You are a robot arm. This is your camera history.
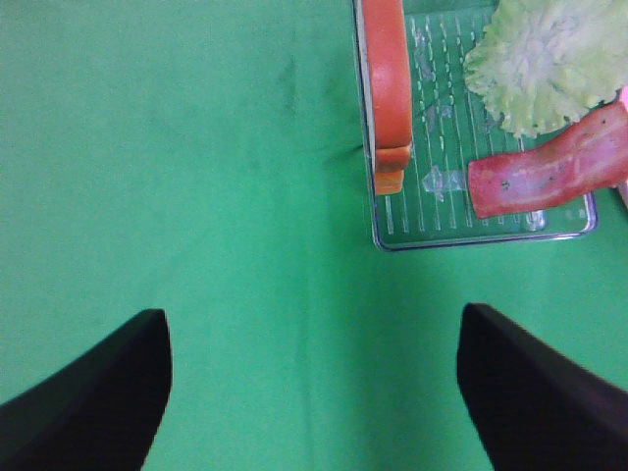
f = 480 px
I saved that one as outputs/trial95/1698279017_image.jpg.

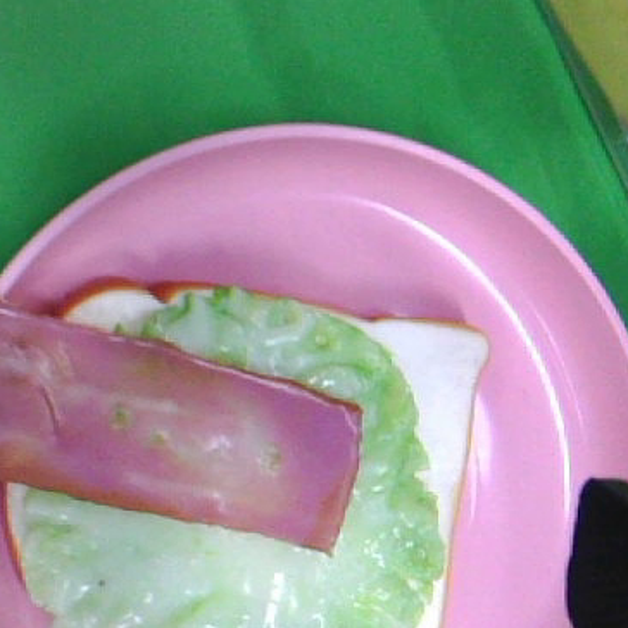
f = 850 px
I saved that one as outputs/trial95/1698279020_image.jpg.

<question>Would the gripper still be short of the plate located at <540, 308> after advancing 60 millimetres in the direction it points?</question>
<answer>Yes.</answer>
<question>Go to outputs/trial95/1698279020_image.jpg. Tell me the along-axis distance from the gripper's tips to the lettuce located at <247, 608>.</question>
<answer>88 millimetres.</answer>
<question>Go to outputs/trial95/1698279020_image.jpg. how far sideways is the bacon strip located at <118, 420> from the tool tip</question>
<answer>Left by 31 millimetres.</answer>
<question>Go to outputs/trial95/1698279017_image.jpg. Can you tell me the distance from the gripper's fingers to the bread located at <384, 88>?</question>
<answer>139 millimetres.</answer>
